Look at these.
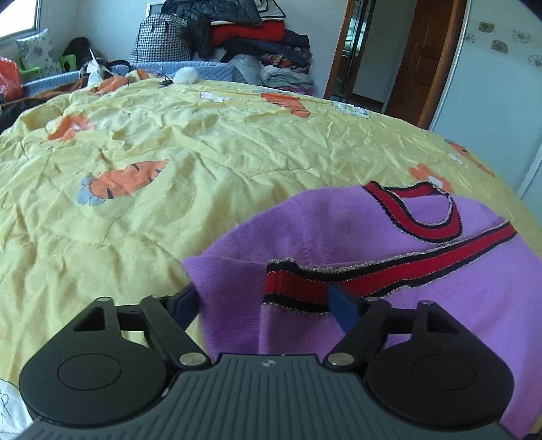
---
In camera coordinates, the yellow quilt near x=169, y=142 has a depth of twenty-seven centimetres.
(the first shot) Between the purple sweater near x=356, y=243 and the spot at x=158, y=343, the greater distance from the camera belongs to the purple sweater near x=356, y=243.
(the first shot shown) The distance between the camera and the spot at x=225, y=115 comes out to thirty-seven centimetres.
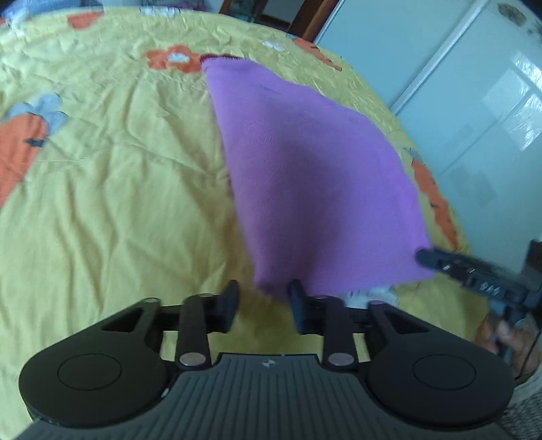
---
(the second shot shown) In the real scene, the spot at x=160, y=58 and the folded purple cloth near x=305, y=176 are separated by twenty-eight centimetres, point to point.
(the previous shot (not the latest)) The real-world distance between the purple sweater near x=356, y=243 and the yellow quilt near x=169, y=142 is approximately twenty-three centimetres.
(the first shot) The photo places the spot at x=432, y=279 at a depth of eighteen centimetres.
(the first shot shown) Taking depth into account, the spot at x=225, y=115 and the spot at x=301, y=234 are twenty-seven centimetres apart.
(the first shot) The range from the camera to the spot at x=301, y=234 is nineteen centimetres.
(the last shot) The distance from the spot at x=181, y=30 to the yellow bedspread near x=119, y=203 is forty-one centimetres.
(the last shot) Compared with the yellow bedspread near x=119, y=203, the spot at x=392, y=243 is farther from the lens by seven centimetres.
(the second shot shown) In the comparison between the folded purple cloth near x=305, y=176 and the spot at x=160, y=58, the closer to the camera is the folded purple cloth near x=305, y=176.
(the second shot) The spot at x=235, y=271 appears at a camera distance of seventeen centimetres.
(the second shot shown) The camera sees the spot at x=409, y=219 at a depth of twenty-five centimetres.
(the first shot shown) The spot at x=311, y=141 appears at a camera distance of thirty-five centimetres.
